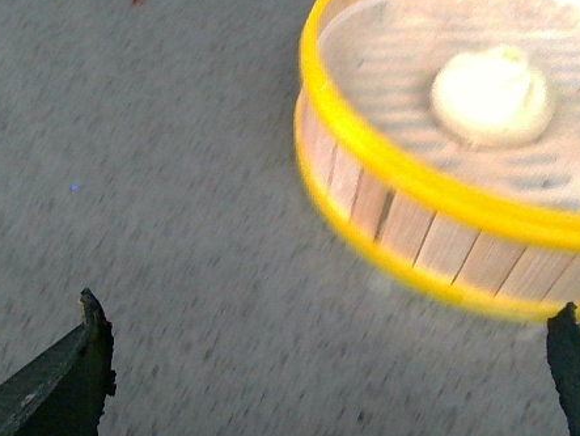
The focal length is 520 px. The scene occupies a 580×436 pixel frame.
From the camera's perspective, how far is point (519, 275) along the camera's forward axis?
20.5 cm

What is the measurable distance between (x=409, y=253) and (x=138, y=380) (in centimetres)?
12.3

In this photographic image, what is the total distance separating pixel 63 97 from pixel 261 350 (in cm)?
20.1

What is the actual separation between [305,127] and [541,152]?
0.380ft

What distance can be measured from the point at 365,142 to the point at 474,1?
18.9 cm

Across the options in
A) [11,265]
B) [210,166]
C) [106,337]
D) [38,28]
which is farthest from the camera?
[38,28]

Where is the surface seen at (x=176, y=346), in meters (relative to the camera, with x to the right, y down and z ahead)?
(-0.047, 0.053, 0.214)

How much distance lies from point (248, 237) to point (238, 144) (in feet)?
0.213

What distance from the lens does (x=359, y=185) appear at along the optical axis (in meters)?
0.221

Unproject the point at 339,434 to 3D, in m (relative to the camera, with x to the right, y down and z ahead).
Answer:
(0.019, 0.082, 0.196)

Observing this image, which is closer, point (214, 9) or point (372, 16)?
point (372, 16)

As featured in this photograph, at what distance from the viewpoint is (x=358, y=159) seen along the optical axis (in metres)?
0.211

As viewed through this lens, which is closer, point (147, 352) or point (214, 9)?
point (147, 352)

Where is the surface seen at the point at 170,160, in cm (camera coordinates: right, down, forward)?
(-6.4, -3.1, 28.1)

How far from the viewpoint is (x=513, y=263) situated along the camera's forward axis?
200 millimetres

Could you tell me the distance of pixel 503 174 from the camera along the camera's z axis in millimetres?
245

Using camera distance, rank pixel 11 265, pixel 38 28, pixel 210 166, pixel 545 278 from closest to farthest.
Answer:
pixel 545 278 → pixel 11 265 → pixel 210 166 → pixel 38 28

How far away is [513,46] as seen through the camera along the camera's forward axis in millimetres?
318

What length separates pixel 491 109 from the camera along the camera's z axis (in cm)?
24.3

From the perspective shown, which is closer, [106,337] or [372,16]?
[106,337]

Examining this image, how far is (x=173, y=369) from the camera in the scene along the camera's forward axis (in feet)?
0.684

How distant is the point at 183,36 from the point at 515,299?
0.881ft

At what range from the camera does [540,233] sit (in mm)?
183
